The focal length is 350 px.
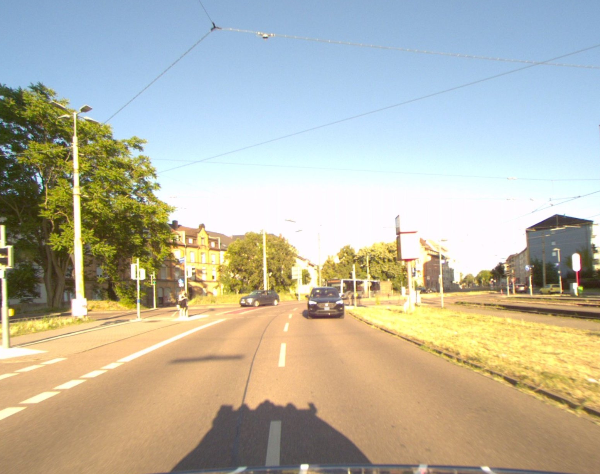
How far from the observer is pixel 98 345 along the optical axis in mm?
10395

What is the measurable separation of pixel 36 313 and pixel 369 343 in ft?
99.9

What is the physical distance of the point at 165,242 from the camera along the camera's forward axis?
1350 inches

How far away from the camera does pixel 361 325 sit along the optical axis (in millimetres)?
14719

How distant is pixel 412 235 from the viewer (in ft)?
61.0

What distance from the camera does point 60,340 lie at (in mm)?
11954

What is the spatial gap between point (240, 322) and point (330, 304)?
473cm

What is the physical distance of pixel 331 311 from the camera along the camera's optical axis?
1795cm

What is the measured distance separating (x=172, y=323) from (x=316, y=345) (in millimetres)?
9527

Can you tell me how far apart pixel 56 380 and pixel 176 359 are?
242 cm

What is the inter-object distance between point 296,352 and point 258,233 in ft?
173

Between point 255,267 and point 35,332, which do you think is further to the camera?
point 255,267

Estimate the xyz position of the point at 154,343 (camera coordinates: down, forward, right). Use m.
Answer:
(3.36, 10.72, -4.57)

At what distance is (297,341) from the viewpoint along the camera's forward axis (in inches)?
421

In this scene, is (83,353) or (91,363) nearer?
(91,363)

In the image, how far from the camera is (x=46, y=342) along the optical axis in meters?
11.5

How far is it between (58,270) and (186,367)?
2976 centimetres

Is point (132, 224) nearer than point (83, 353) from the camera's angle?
No

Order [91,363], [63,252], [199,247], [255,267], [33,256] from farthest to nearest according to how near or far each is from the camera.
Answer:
1. [199,247]
2. [255,267]
3. [63,252]
4. [33,256]
5. [91,363]

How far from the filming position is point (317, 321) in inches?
680

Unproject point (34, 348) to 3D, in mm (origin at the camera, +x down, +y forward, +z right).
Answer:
(3411, 10419, -8102)

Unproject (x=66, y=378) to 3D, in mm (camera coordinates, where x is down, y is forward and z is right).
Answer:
(2760, 6545, -4545)

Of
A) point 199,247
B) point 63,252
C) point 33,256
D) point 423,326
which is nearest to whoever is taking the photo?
point 423,326
